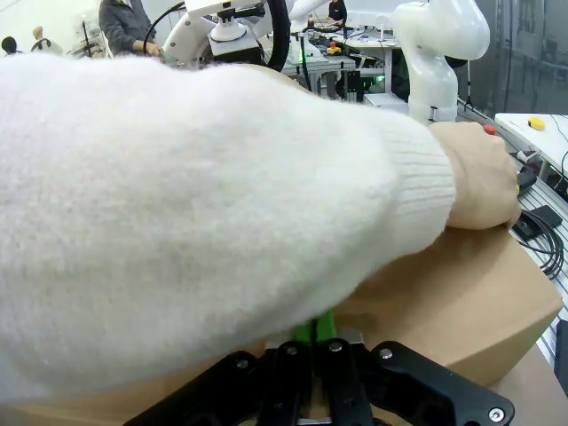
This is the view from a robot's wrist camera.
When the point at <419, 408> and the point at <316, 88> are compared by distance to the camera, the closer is the point at <419, 408>.
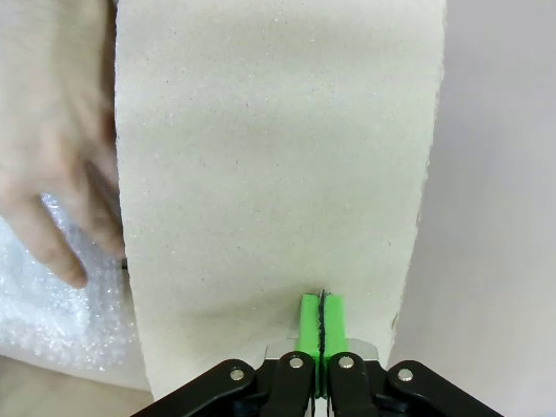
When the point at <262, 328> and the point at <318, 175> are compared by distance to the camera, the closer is the point at <318, 175>.
